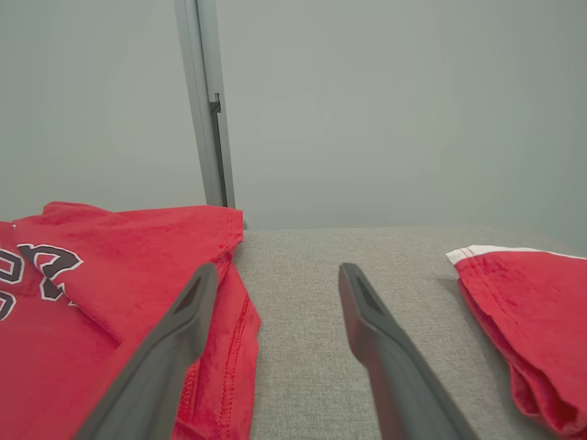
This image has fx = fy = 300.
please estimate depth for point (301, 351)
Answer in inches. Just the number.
7.6

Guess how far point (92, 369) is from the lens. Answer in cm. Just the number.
16.6

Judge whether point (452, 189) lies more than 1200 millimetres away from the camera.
No

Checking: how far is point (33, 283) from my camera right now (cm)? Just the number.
23.2

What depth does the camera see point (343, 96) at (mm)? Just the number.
604

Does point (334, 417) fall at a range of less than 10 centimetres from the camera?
No

